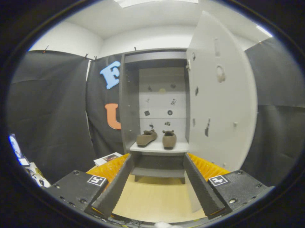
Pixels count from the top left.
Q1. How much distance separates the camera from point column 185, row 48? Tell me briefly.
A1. About 429 mm.

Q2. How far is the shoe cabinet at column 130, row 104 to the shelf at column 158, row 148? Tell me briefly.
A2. About 336 mm, straight-line.

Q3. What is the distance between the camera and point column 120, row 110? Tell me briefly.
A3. Roughly 516 mm from the viewpoint.

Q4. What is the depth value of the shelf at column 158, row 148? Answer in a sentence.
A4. It's 548 mm away.

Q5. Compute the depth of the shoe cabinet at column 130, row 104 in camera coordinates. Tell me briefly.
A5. Estimated at 620 mm.

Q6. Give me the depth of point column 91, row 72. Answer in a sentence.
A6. It's about 1076 mm away.

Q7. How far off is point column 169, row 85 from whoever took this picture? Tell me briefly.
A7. Roughly 756 mm from the viewpoint.

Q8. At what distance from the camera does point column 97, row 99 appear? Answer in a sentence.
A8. That's 1066 mm.

